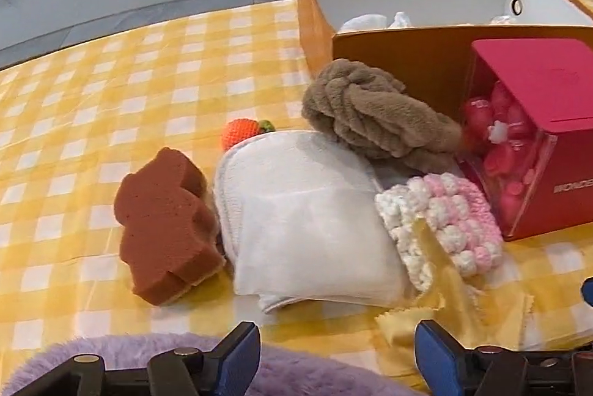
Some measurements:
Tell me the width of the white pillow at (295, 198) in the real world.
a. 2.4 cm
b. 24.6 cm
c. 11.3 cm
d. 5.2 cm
c.
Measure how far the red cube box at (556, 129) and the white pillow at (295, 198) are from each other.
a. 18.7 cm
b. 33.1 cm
a.
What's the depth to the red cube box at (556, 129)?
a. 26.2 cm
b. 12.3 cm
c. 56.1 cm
a.
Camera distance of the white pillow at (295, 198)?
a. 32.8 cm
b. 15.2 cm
a.
